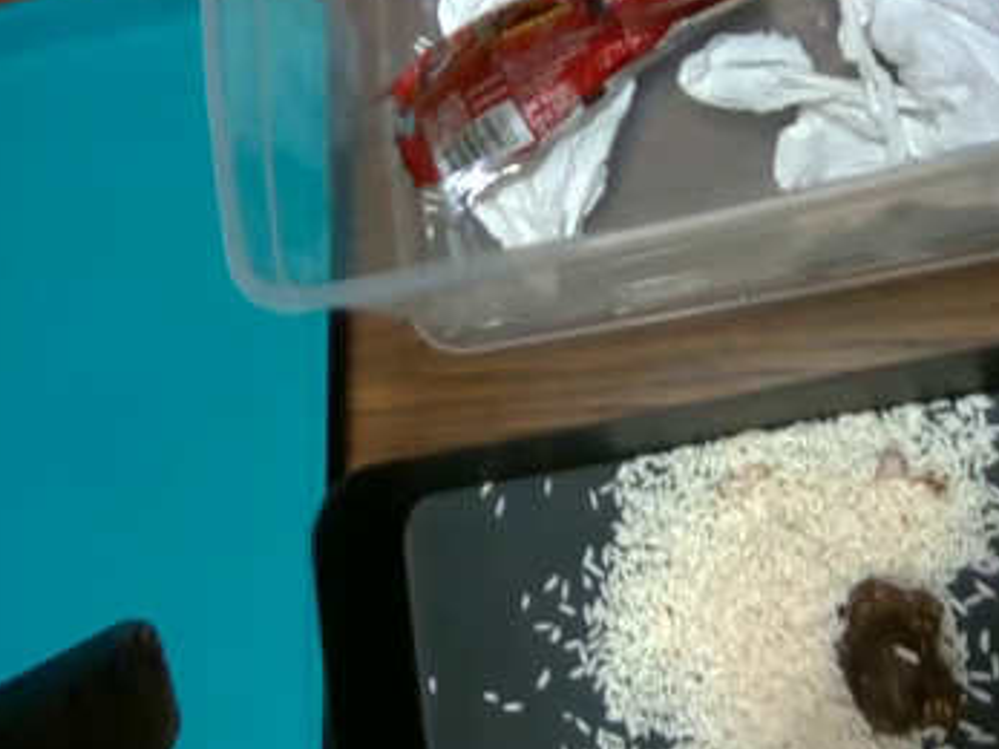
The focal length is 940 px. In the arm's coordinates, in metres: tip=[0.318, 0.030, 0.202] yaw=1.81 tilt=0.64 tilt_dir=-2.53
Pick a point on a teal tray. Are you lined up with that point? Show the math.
Teal tray: pixel (30, 447)
Going straight down, the gripper lands at: (788, 552)
Offset right in the picture ≈ -0.312 m
Offset up in the picture ≈ 0.033 m
Picture right, in the arm's axes = (cos(yaw), sin(yaw)) = (cos(1.81), sin(1.81)) = (-0.237, 0.972)
Picture up, in the arm's axes = (-sin(yaw), cos(yaw)) = (-0.972, -0.237)
Move = offset right * picture right + offset up * picture up = -0.312 * (-0.237, 0.972) + 0.033 * (-0.972, -0.237) = (0.042, -0.311) m
Goal = tip + move = (0.318, 0.030) + (0.042, -0.311) = (0.360, -0.281) m
Length of the move = sqrt(0.042^2 + (-0.311)^2) = 0.314 m
Lined up (within 0.02 m)? 0.314 >= 0.02, so no
